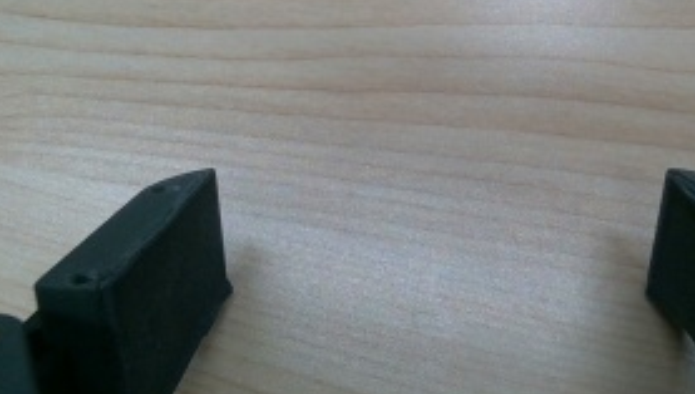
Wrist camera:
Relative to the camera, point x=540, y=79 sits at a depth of 4.8 in.
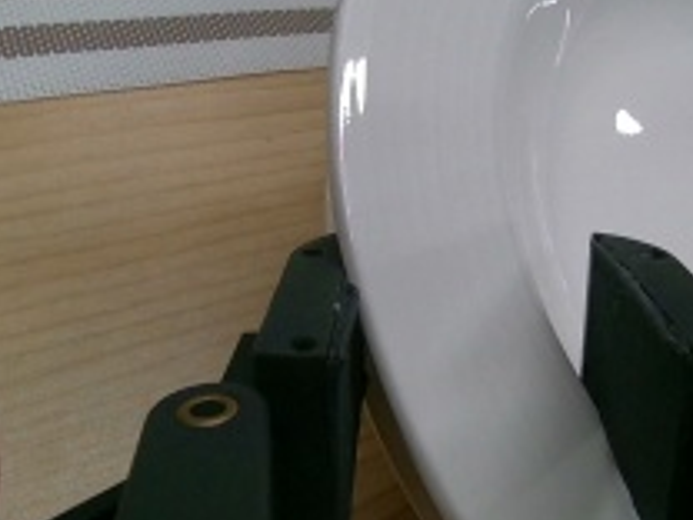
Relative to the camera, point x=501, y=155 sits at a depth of 4.1 in.
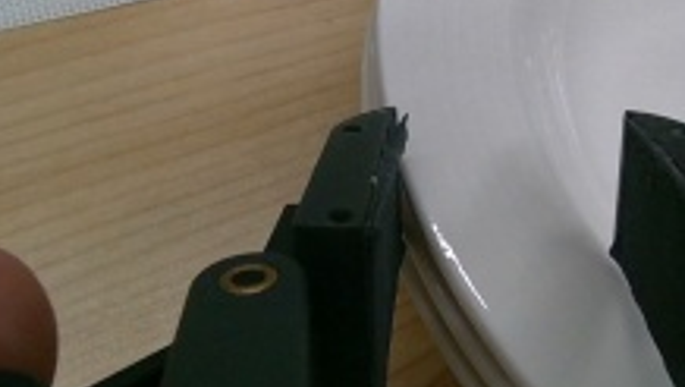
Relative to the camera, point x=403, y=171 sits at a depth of 3.8 in.
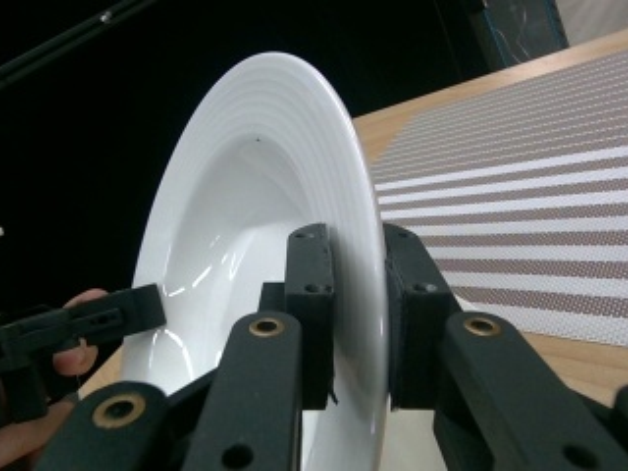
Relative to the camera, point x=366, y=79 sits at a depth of 53.9 in.
